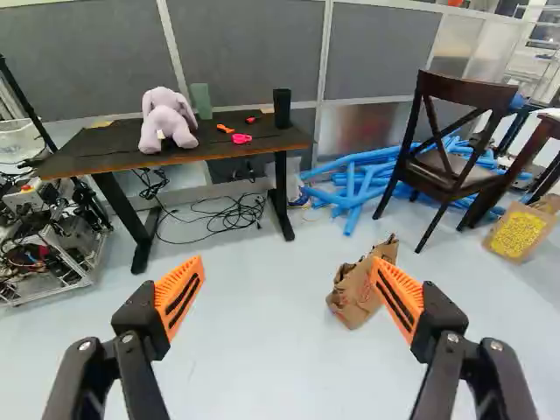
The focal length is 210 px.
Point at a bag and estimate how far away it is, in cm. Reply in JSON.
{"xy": [352, 293], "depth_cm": 85.0}
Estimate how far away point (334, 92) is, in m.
1.468
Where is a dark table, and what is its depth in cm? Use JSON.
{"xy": [80, 157], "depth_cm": 84.3}
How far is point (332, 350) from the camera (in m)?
0.897
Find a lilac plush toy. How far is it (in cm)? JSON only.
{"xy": [164, 121], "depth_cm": 83.1}
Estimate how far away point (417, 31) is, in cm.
135.1
